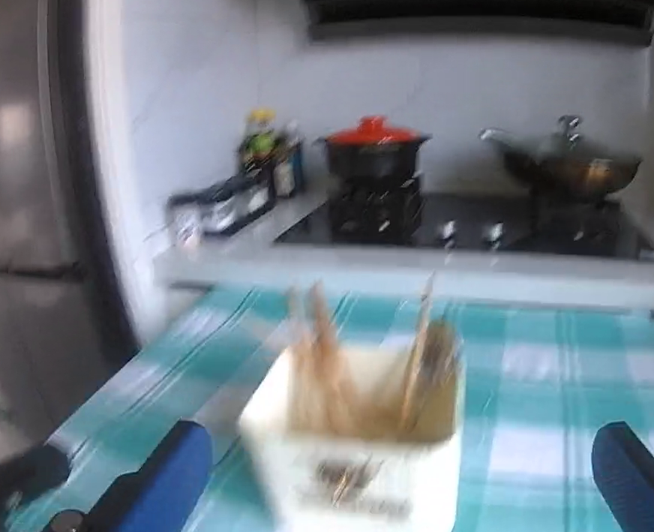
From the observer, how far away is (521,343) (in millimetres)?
600

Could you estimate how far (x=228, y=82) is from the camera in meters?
1.15

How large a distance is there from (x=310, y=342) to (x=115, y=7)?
29.55 inches

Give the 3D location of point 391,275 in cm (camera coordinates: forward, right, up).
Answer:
(75.0, 10.6, -1.6)

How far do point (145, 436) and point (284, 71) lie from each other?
1.09m

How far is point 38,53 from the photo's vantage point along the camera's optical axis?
77.1 cm

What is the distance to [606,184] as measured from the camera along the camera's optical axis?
0.76 m

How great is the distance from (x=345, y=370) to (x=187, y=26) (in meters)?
0.92

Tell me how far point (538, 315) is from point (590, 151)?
37.2 cm

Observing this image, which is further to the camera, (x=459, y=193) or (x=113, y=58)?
(x=459, y=193)

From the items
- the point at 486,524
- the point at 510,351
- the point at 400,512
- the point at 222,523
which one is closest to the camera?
the point at 400,512

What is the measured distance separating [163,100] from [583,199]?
0.89 metres

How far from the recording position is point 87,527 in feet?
0.24

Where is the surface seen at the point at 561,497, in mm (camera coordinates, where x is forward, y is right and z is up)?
(348, 211, -217)

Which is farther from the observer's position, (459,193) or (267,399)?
(459,193)

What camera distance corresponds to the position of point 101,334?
981mm

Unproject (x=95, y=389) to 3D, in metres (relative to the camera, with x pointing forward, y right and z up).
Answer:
(1.085, -0.625, -0.312)

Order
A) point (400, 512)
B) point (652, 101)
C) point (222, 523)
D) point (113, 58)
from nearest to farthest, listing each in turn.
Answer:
point (400, 512) → point (222, 523) → point (113, 58) → point (652, 101)

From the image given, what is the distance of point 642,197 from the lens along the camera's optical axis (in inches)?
40.64

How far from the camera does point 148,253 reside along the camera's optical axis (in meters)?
0.92

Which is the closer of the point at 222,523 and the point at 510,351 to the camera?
the point at 222,523

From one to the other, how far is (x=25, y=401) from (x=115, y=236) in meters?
1.00

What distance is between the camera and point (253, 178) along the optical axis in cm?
112.2
